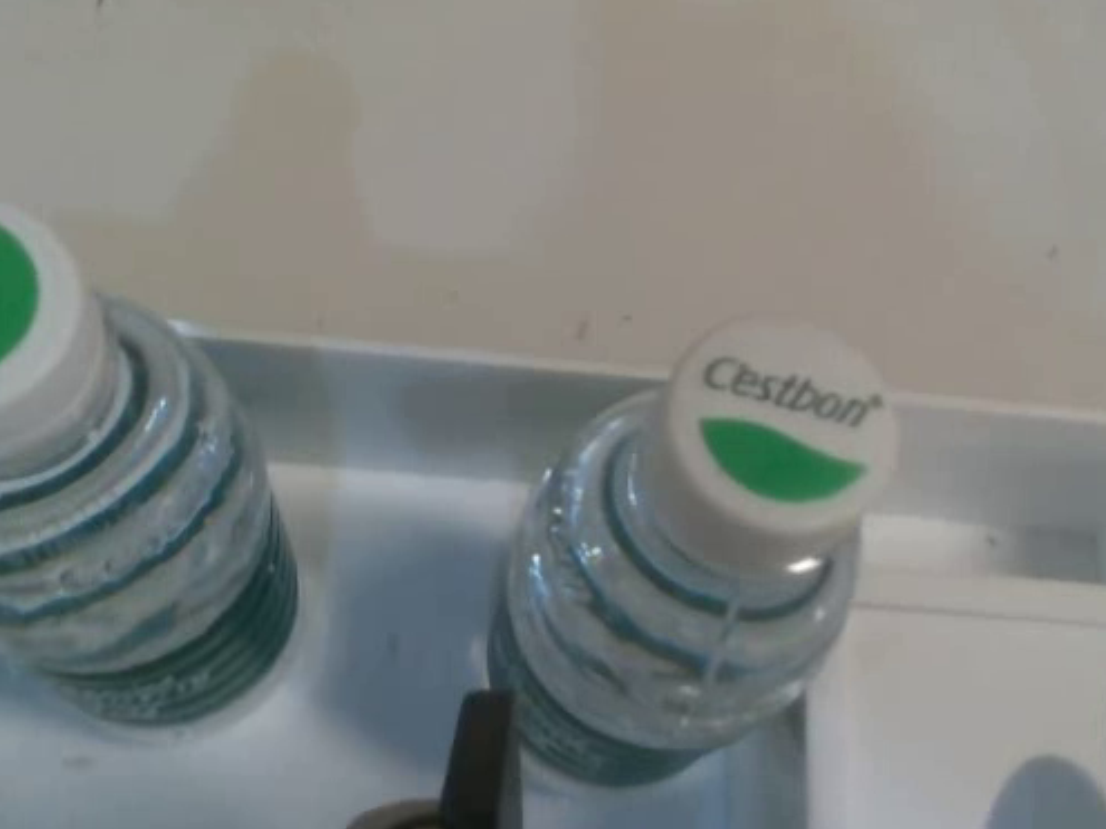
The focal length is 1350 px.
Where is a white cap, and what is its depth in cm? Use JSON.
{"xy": [771, 439], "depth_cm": 17.3}
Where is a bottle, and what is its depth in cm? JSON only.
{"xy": [77, 499], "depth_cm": 19.4}
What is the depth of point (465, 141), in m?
0.40
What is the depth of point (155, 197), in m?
0.39
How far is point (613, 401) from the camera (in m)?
0.32
